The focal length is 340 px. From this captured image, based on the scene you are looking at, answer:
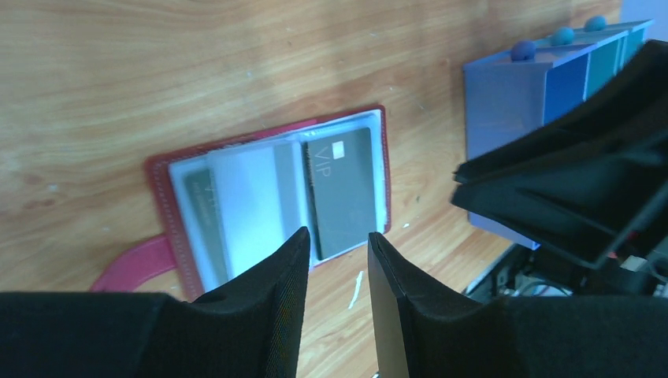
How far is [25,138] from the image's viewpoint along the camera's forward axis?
136mm

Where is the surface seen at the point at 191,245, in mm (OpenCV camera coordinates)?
(-79, 28, 181)

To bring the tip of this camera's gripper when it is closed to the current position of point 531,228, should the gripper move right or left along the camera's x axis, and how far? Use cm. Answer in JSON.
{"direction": "right", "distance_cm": 10.8}

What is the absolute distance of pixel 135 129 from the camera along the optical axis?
15.9 cm

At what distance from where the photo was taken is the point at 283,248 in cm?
11.7

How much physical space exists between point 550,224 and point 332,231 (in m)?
0.132

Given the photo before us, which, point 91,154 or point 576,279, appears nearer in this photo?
point 91,154

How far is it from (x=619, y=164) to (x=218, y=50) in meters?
0.202

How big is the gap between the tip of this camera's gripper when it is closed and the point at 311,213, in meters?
0.076

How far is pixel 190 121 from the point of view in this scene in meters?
0.173

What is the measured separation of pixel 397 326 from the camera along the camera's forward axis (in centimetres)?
6.9

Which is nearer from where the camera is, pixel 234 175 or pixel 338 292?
pixel 234 175

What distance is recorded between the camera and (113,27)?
0.145m

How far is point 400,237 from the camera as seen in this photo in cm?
30.4

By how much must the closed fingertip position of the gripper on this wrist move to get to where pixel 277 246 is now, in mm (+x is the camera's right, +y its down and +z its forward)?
(-38, 15, 62)

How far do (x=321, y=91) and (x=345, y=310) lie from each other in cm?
17.7

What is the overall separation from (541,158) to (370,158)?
0.349ft

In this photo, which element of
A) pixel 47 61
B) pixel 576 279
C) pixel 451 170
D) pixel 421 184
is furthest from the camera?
pixel 576 279

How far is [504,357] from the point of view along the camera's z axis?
33 millimetres

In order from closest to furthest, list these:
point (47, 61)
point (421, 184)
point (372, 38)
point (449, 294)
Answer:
1. point (449, 294)
2. point (47, 61)
3. point (372, 38)
4. point (421, 184)

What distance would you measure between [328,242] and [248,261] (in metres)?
0.059

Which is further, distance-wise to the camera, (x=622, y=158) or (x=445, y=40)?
(x=445, y=40)

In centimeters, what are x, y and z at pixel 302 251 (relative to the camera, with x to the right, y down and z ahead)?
(-1.3, 2.0, 11.7)

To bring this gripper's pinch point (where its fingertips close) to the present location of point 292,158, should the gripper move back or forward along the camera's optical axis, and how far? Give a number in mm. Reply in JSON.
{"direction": "forward", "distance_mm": 55}

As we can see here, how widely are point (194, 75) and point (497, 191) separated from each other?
0.560ft

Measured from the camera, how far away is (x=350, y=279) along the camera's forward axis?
0.911ft

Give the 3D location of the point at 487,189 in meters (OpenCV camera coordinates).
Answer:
(0.082, -0.002, 0.188)
